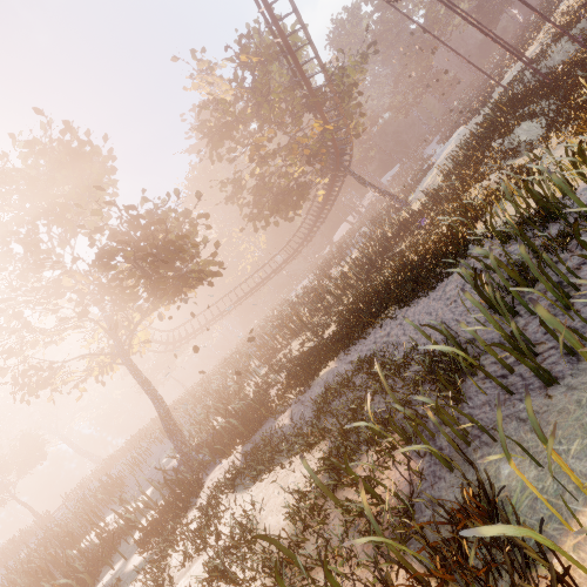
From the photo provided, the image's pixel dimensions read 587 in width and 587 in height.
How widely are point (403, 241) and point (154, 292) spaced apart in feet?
44.1

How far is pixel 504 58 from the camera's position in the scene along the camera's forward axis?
43.8 m

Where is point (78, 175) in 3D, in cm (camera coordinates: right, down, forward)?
(-968, -540, 1744)

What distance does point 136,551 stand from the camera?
40.6ft

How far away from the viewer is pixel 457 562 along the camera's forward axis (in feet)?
10.4

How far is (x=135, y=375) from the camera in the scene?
1692cm

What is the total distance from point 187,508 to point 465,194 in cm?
1449

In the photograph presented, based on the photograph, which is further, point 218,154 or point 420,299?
point 218,154

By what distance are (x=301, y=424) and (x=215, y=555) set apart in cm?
340

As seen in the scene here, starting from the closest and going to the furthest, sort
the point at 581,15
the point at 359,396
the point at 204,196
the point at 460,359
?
the point at 460,359, the point at 359,396, the point at 581,15, the point at 204,196

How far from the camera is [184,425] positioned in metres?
25.5

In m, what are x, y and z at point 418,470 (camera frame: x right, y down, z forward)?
(1.56, 2.17, 4.68)

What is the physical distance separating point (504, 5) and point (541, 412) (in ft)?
227

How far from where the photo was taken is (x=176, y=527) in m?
11.1

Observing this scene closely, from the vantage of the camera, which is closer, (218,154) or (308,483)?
(308,483)

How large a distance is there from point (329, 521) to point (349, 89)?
28750 mm

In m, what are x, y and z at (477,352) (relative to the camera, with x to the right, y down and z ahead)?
(2.60, 0.82, 5.18)

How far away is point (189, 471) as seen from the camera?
15587 mm

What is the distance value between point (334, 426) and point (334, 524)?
8.56ft

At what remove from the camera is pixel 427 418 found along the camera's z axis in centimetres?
525

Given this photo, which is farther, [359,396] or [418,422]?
[359,396]

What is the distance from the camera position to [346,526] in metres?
4.94

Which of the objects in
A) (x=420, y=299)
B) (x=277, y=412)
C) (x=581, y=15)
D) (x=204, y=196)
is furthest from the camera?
(x=204, y=196)
